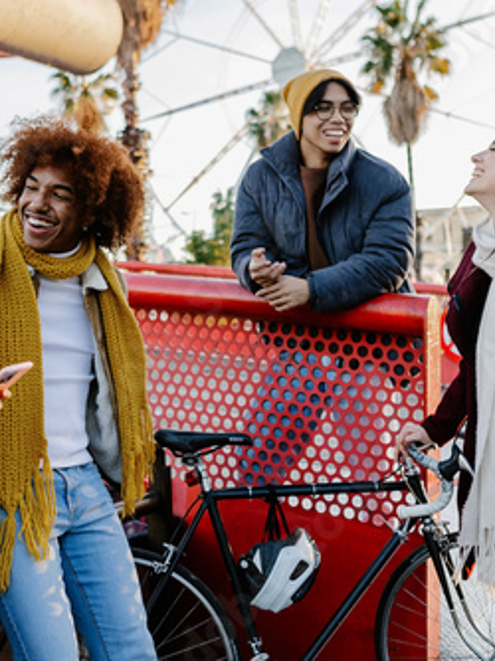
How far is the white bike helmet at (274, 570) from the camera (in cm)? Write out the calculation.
Edges: (245, 586), (320, 556)
Real span: about 23.1 cm
Apparent span = sqrt((320 - 245)^2 + (586 - 556)^2) = 81 px
Focal length: about 810 px
Distance from the camera = focal length * real span / apparent span = 810 * 23.1 / 81 = 231.0 cm
